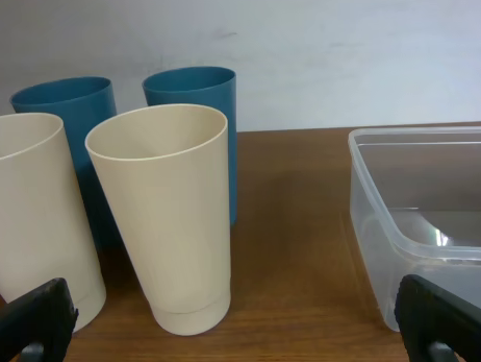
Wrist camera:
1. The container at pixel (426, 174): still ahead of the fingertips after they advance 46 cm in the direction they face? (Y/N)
N
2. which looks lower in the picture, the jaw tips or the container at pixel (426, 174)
The jaw tips
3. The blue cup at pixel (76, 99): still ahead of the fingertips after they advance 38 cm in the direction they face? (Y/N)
N
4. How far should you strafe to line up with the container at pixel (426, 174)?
Right: 20.5 cm
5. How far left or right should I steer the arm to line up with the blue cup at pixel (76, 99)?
Left: 13.6 cm
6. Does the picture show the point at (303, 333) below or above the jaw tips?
Below
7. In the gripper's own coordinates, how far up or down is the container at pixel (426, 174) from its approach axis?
Down: 8.9 cm
